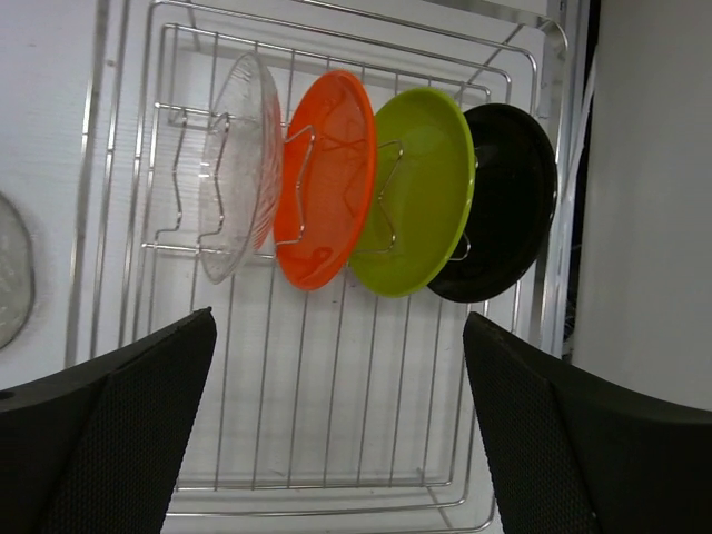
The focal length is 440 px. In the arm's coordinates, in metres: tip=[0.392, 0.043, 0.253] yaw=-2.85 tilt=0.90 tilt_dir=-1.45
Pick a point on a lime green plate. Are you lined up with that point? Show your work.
Lime green plate: pixel (421, 195)
Spot straight below the gripper: (291, 289)
Gap right in the picture ~ 0.080 m
Gap up in the picture ~ 0.069 m
Picture right, in the arm's axes = (cos(yaw), sin(yaw)) = (cos(-2.85), sin(-2.85)) = (-0.958, -0.287)
Picture up, in the arm's axes = (-sin(yaw), cos(yaw)) = (0.287, -0.958)
Move = gap right * picture right + gap up * picture up = 0.080 * (-0.958, -0.287) + 0.069 * (0.287, -0.958) = (-0.057, -0.089) m
Target = tip + move = (0.392, 0.043) + (-0.057, -0.089) = (0.335, -0.046) m
Length of the move = sqrt((-0.057)**2 + (-0.089)**2) = 0.106 m
Lined up (within 0.02 m)? 0.106 >= 0.02, so no
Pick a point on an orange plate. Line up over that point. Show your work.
Orange plate: pixel (328, 184)
Spot straight below the gripper: (291, 289)
Gap right in the picture ~ 0.018 m
Gap up in the picture ~ 0.074 m
Picture right, in the arm's axes = (cos(yaw), sin(yaw)) = (cos(-2.85), sin(-2.85)) = (-0.958, -0.287)
Picture up, in the arm's axes = (-sin(yaw), cos(yaw)) = (0.287, -0.958)
Move = gap right * picture right + gap up * picture up = 0.018 * (-0.958, -0.287) + 0.074 * (0.287, -0.958) = (0.004, -0.076) m
Target = tip + move = (0.392, 0.043) + (0.004, -0.076) = (0.396, -0.033) m
Length of the move = sqrt(0.004**2 + (-0.076)**2) = 0.076 m
Lined up before the move (within 0.02 m)? 0.076 >= 0.02, so no
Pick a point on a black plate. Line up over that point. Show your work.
Black plate: pixel (503, 206)
Spot straight below the gripper: (291, 289)
Gap right in the picture ~ 0.138 m
Gap up in the picture ~ 0.062 m
Picture right, in the arm's axes = (cos(yaw), sin(yaw)) = (cos(-2.85), sin(-2.85)) = (-0.958, -0.287)
Picture up, in the arm's axes = (-sin(yaw), cos(yaw)) = (0.287, -0.958)
Move = gap right * picture right + gap up * picture up = 0.138 * (-0.958, -0.287) + 0.062 * (0.287, -0.958) = (-0.114, -0.099) m
Target = tip + move = (0.392, 0.043) + (-0.114, -0.099) = (0.278, -0.056) m
Length of the move = sqrt((-0.114)**2 + (-0.099)**2) = 0.151 m
Lined up before the move (within 0.02 m)? 0.151 >= 0.02, so no
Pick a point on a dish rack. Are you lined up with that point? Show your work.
Dish rack: pixel (334, 378)
Spot straight below the gripper: (291, 289)
Gap right in the picture ~ 0.039 m
Gap up in the picture ~ -0.081 m
Picture right, in the arm's axes = (cos(yaw), sin(yaw)) = (cos(-2.85), sin(-2.85)) = (-0.958, -0.287)
Picture up, in the arm's axes = (-sin(yaw), cos(yaw)) = (0.287, -0.958)
Move = gap right * picture right + gap up * picture up = 0.039 * (-0.958, -0.287) + (-0.081) * (0.287, -0.958) = (-0.061, 0.066) m
Target = tip + move = (0.392, 0.043) + (-0.061, 0.066) = (0.331, 0.109) m
Length of the move = sqrt((-0.061)**2 + 0.066**2) = 0.090 m
Lined up (within 0.02 m)? 0.090 >= 0.02, so no
